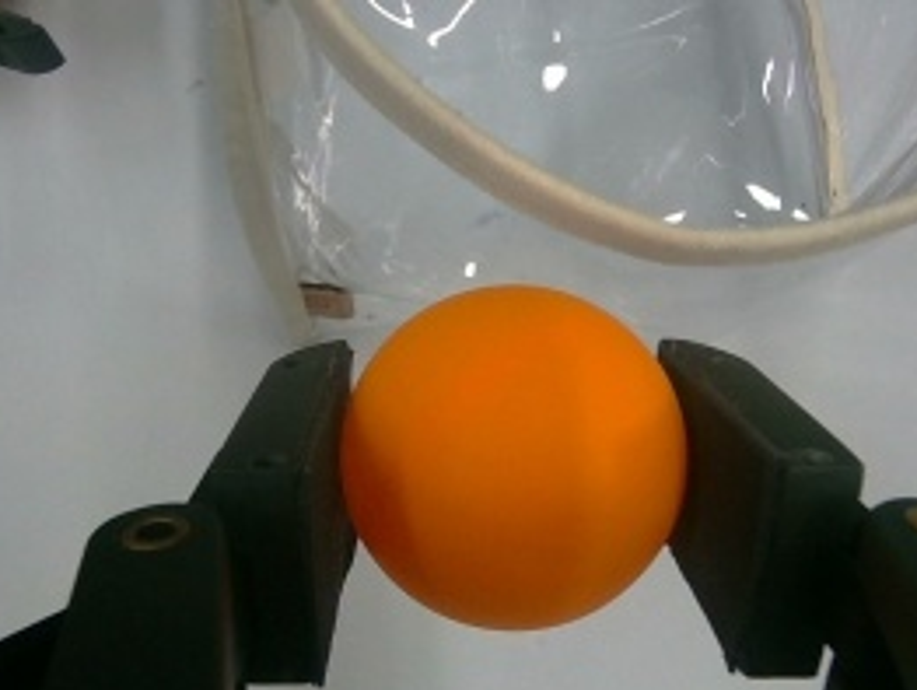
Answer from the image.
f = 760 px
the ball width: 4.3 cm
